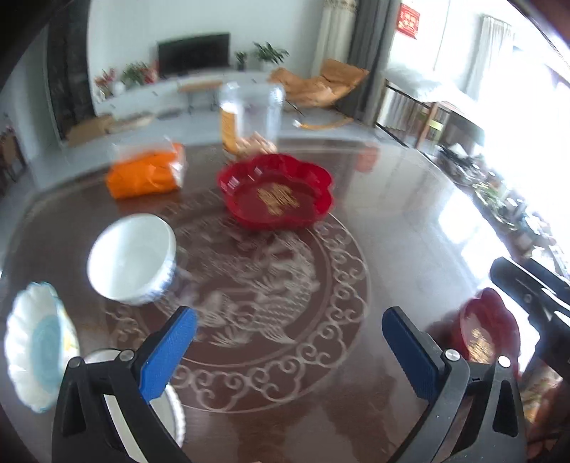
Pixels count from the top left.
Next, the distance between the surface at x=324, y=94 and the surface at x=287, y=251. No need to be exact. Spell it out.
One hundred sixty-eight centimetres

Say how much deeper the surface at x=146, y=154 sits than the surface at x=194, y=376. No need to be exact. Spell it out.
Twelve centimetres

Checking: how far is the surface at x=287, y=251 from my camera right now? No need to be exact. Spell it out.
Twenty-nine centimetres

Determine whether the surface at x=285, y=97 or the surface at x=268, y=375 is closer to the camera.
The surface at x=268, y=375

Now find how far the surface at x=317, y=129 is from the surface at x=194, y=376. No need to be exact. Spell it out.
Two hundred one centimetres

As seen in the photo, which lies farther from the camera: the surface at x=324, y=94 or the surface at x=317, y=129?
The surface at x=317, y=129

